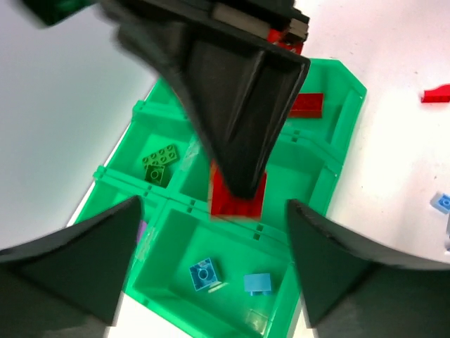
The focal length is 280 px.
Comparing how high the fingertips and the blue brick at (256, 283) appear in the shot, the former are higher.
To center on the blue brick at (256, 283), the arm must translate right.
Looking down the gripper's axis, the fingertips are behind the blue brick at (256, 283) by 20 mm.
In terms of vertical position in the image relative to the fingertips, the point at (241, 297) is further down.
